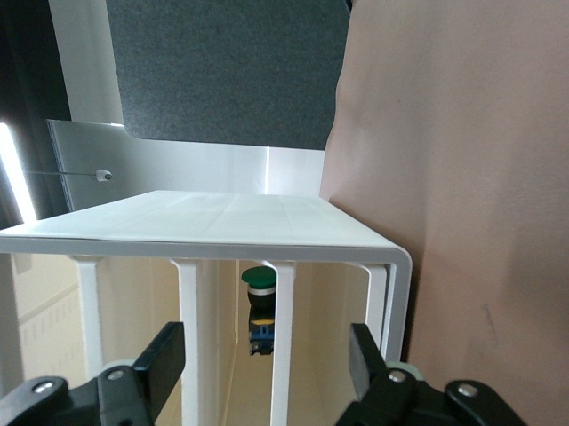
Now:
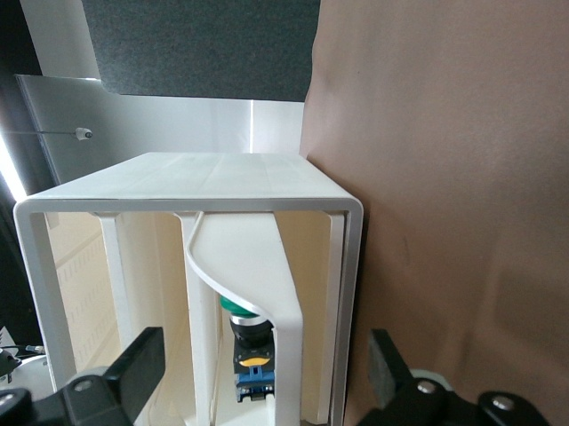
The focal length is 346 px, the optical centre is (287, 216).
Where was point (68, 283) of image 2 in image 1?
[34, 343]
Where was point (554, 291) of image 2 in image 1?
out of view
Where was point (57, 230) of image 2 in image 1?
[26, 276]
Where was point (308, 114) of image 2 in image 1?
[331, 155]
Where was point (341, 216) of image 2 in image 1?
[383, 271]
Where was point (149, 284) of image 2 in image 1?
[139, 345]
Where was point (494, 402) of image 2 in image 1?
on the gripper
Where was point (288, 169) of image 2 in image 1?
[310, 211]
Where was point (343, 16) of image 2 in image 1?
[376, 46]
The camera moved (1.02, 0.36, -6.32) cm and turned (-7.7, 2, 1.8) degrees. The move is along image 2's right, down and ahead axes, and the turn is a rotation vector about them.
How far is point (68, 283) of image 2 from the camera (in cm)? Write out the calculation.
Match in image 1: (34, 343)
Lens distortion: small
With the camera's turn undone = (34, 343) rotated by (7.7, -2, -1.8) degrees = (29, 303)
Disparity in x = 29 − 68 = -39 px
Pixels from centre = 29 − 287 = -258 px
Depth = (focal length × move right − pixels from centre × move ahead) ÷ disparity = (346 × 1.02 − (-258) × (-6.32)) ÷ (-39) = (352.92 − 1630.56) ÷ (-39) = -1277.64 ÷ (-39) = 32.8 cm
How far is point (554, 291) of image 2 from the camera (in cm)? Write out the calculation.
Match in image 1: out of view, so can't triangulate
Estimated depth ≈ 11.9 cm
